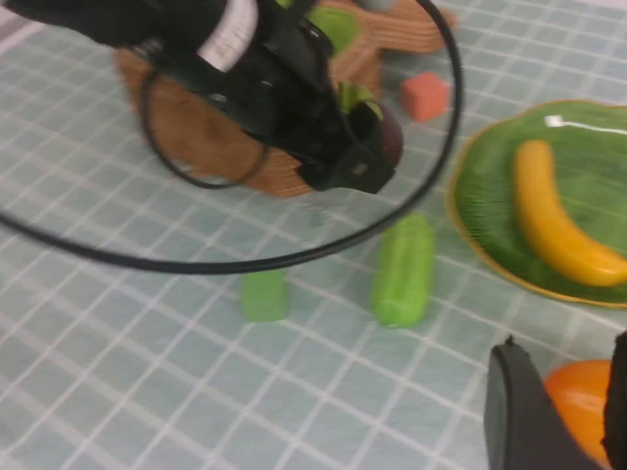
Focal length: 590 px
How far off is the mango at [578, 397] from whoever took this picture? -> Approximately 15.0 in.
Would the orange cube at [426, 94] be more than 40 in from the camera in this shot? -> No.
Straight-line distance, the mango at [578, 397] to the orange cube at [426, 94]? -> Approximately 15.0 in.
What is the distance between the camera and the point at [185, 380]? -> Approximately 19.5 in.
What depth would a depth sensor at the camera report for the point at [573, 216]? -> Approximately 21.7 in.
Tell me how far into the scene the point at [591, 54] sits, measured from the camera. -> Approximately 28.0 in.
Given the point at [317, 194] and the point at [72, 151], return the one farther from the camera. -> The point at [72, 151].
